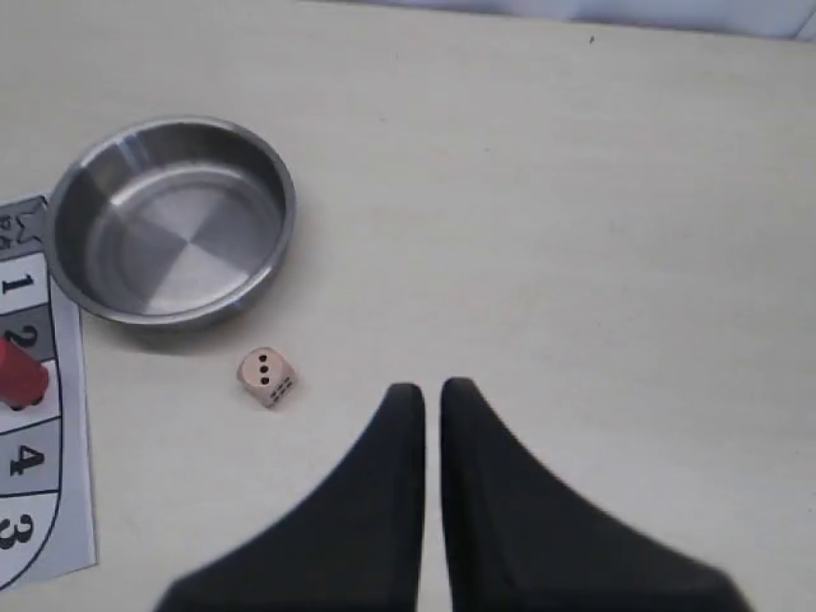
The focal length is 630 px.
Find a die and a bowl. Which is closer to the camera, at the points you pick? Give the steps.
Die: pixel (264, 372), depth ~ 43.0 cm
Bowl: pixel (171, 217), depth ~ 50.8 cm
Comparison: 43.0 < 50.8
Answer: die
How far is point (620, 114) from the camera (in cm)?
56.2
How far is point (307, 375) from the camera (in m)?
0.45
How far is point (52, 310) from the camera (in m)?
0.47
